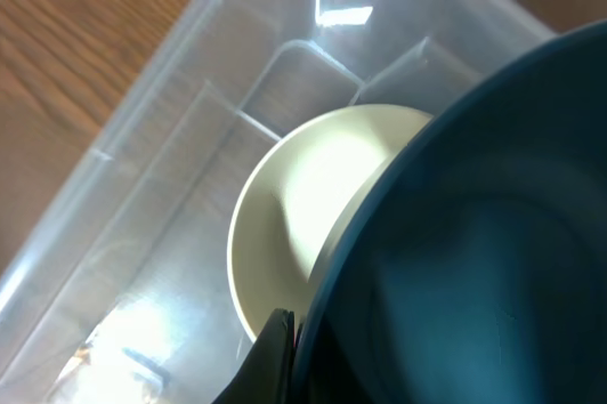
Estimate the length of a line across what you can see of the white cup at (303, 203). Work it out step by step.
Real size ≈ 13.2 cm
Opposite edges: (236, 310), (367, 105)
Size in the image = sqrt((367 - 236)^2 + (310 - 105)^2) = 243 px
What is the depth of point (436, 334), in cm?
13.1
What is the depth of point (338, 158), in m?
0.227
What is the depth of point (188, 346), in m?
0.285
